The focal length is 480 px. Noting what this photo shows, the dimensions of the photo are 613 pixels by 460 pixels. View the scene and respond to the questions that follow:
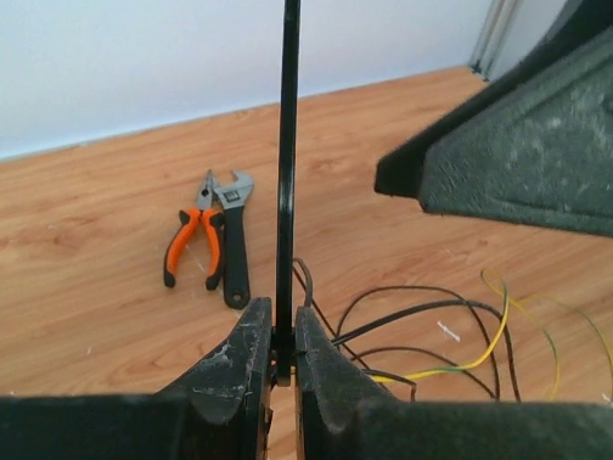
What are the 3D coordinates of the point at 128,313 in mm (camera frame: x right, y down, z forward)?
(-162, 75, 419)

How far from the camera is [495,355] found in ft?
1.417

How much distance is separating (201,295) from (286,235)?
12.98 inches

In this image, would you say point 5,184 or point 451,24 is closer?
point 5,184

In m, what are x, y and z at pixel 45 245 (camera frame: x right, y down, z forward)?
(-0.262, 0.015, 0.463)

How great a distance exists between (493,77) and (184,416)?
3.100ft

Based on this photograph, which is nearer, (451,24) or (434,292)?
(434,292)

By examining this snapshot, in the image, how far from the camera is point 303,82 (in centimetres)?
71.9

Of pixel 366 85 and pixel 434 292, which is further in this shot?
pixel 366 85

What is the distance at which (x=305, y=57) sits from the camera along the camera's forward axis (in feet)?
2.263

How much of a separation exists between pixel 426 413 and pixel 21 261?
1.648 feet

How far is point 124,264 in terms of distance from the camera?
1.502 feet

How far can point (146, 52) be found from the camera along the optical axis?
1.874ft

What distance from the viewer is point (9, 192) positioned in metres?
0.508

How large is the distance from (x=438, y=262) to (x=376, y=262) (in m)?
0.067

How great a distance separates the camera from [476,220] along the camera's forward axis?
1.833 feet

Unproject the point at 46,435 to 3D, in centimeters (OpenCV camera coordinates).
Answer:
(-1.8, 1.4, 3.1)

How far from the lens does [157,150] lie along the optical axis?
58.8 cm

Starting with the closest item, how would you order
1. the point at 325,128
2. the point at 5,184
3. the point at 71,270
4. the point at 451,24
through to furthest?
1. the point at 71,270
2. the point at 5,184
3. the point at 325,128
4. the point at 451,24

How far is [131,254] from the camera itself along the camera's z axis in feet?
1.534

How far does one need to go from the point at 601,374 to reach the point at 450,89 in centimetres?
49.4

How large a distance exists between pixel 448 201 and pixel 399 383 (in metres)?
0.341

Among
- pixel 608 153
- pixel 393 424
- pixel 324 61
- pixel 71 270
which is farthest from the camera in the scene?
pixel 324 61
